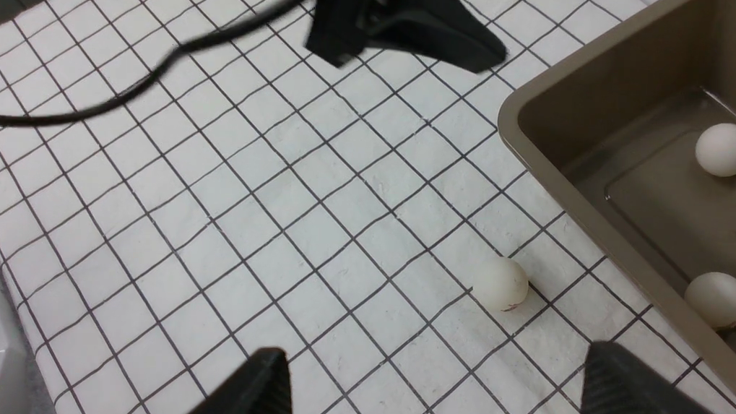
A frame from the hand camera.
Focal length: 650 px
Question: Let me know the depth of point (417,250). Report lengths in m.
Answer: 0.520 metres.

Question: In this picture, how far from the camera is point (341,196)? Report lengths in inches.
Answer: 22.0 inches.

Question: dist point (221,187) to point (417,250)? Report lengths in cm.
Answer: 18.7 centimetres.

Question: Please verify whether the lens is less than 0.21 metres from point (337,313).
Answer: No.

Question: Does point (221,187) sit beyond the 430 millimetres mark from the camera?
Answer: Yes.

